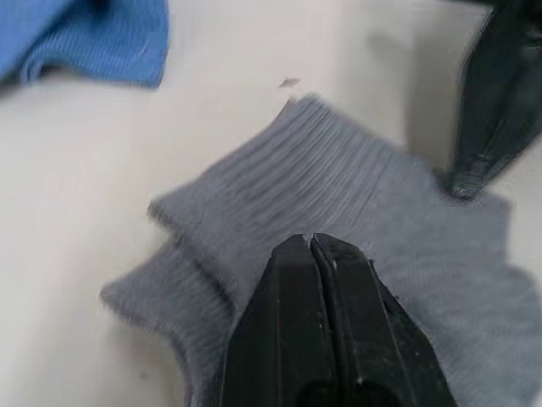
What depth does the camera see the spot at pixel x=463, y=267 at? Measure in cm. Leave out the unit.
12.8
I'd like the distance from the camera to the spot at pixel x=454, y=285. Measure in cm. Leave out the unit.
12.2
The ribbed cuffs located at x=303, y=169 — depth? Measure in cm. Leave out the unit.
13.4
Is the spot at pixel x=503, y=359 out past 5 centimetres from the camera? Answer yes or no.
yes
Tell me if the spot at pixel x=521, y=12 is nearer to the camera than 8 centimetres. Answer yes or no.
no
